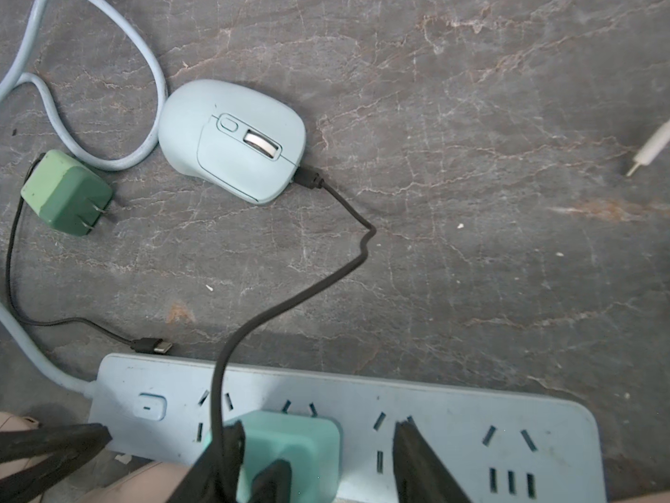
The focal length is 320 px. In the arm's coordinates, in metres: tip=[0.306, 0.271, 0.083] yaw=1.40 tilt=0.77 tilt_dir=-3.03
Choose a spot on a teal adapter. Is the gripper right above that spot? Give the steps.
Teal adapter: at (315, 456)
Where the gripper would land: (328, 429)
Gap right in the picture ~ -0.002 m
Gap up in the picture ~ -0.005 m
Picture right, in the arm's axes = (cos(yaw), sin(yaw)) = (cos(1.40), sin(1.40)) = (0.170, 0.985)
Picture up, in the arm's axes = (-sin(yaw), cos(yaw)) = (-0.985, 0.170)
Move = gap right * picture right + gap up * picture up = -0.002 * (0.170, 0.985) + (-0.005) * (-0.985, 0.170) = (0.005, -0.003) m
New position = tip + move = (0.306, 0.271) + (0.005, -0.003) = (0.311, 0.268) m
Length of the move = sqrt(0.005**2 + (-0.003)**2) = 0.006 m
Lined up (within 0.02 m)? 0.006 < 0.02, so yes
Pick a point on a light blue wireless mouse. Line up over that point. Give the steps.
Light blue wireless mouse: at (232, 138)
Where the gripper would land: (328, 429)
Gap right in the picture ~ -0.061 m
Gap up in the picture ~ 0.131 m
Picture right, in the arm's axes = (cos(yaw), sin(yaw)) = (cos(1.40), sin(1.40)) = (0.170, 0.985)
Picture up, in the arm's axes = (-sin(yaw), cos(yaw)) = (-0.985, 0.170)
Move = gap right * picture right + gap up * picture up = -0.061 * (0.170, 0.985) + 0.131 * (-0.985, 0.170) = (-0.139, -0.038) m
New position = tip + move = (0.306, 0.271) + (-0.139, -0.038) = (0.167, 0.233) m
Length of the move = sqrt((-0.139)**2 + (-0.038)**2) = 0.144 m
Already lined up (within 0.02 m)? 0.144 >= 0.02, so no
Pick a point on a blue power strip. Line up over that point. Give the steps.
Blue power strip: at (461, 418)
Where the gripper would land: (328, 429)
Gap right in the picture ~ 0.046 m
Gap up in the picture ~ 0.000 m
Picture right, in the arm's axes = (cos(yaw), sin(yaw)) = (cos(1.40), sin(1.40)) = (0.170, 0.985)
Picture up, in the arm's axes = (-sin(yaw), cos(yaw)) = (-0.985, 0.170)
Move = gap right * picture right + gap up * picture up = 0.046 * (0.170, 0.985) + 0.000 * (-0.985, 0.170) = (0.008, 0.045) m
New position = tip + move = (0.306, 0.271) + (0.008, 0.045) = (0.314, 0.316) m
Length of the move = sqrt(0.008**2 + 0.045**2) = 0.046 m
Already lined up (within 0.02 m)? 0.046 >= 0.02, so no
